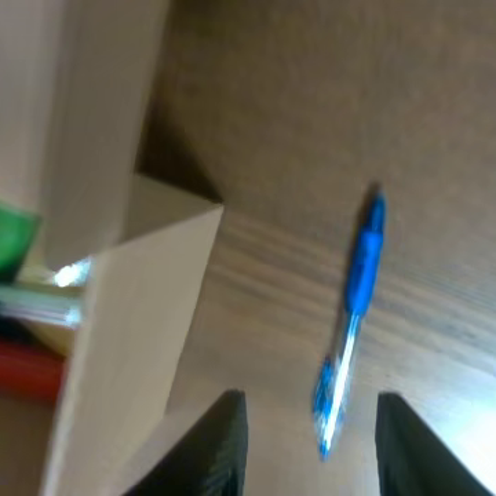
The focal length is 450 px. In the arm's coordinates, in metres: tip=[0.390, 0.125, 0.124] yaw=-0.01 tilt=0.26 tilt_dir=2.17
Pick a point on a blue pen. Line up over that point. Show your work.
Blue pen: pixel (358, 281)
Where the gripper would land: (353, 265)
Gap right in the picture: about 0.002 m
Gap up in the picture: about -0.007 m
Picture right, in the arm's axes = (cos(yaw), sin(yaw)) = (cos(-0.01), sin(-0.01)) = (1.000, -0.010)
Picture up, in the arm's axes = (-sin(yaw), cos(yaw)) = (0.010, 1.000)
Move = gap right * picture right + gap up * picture up = 0.002 * (1.000, -0.010) + (-0.007) * (0.010, 1.000) = (0.002, -0.007) m
Goal = tip + move = (0.390, 0.125) + (0.002, -0.007) = (0.392, 0.118) m
Length of the move = sqrt(0.002^2 + (-0.007)^2) = 0.007 m
Lined up before the move (within 0.02 m)? 0.007 < 0.02, so yes
